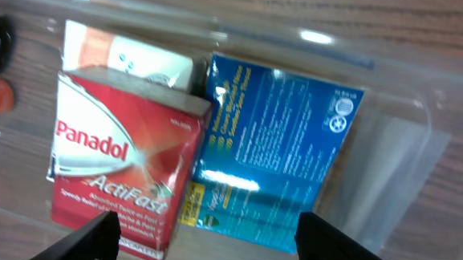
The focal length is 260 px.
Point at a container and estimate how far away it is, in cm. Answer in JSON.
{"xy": [391, 200], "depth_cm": 18.0}
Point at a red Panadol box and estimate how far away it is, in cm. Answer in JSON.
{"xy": [128, 127], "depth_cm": 11.7}
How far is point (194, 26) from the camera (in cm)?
17.6
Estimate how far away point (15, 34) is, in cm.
20.1
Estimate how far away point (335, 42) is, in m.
0.16
